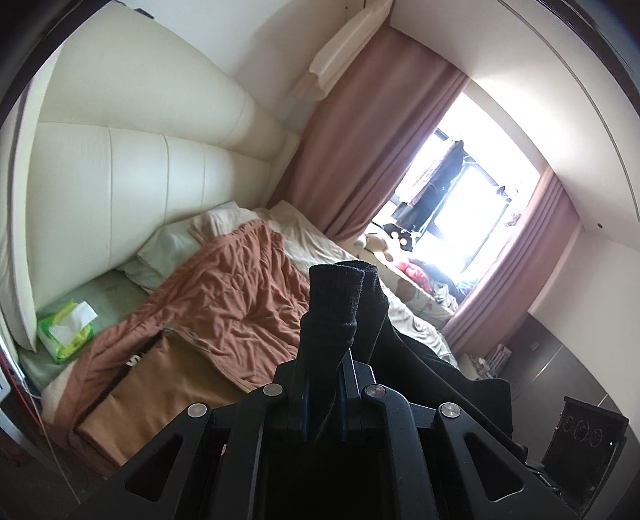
Q: Distance from camera to the point at (245, 131): does it exceed 200 cm?
A: no
Q: Distance from camera to the point at (269, 321): does it exceed 32 cm?
A: yes
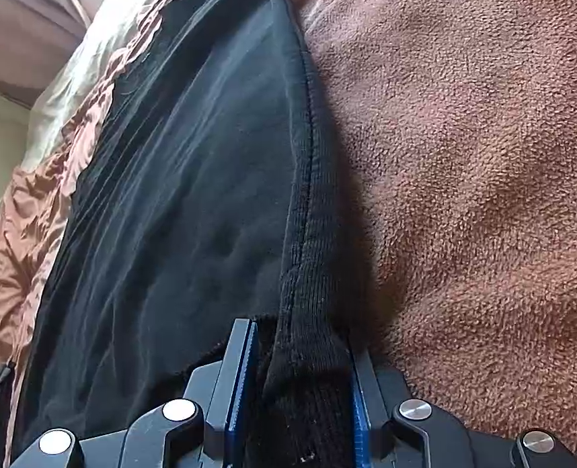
Q: Distance from camera to the point at (210, 417): does it exceed 20 cm?
A: no
Q: Distance from camera to the point at (214, 407): does it exceed 5 cm?
A: yes
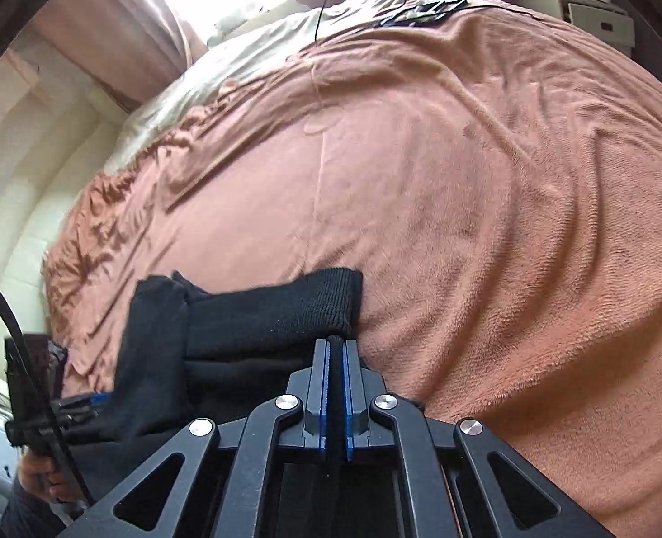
Q: Distance from camera to the point at (529, 254): does it exceed 30 cm?
A: no
Q: Distance from camera to the point at (388, 324): does it exceed 30 cm?
A: no
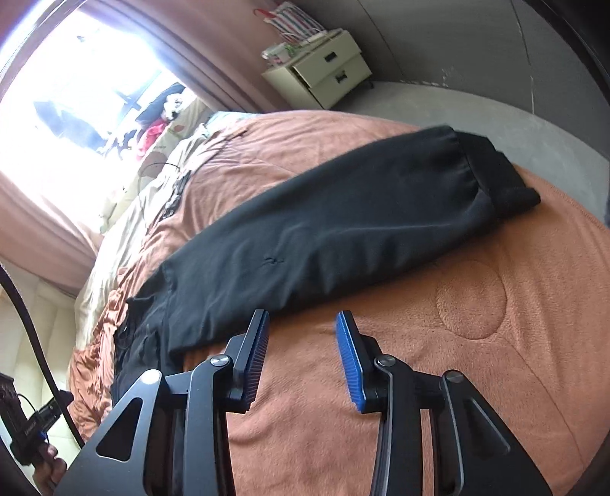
Q: Distance from camera to the point at (252, 110): does it exceed 300 cm?
A: no
Q: Distance from camera to the point at (226, 107): does it exceed 180 cm?
A: no
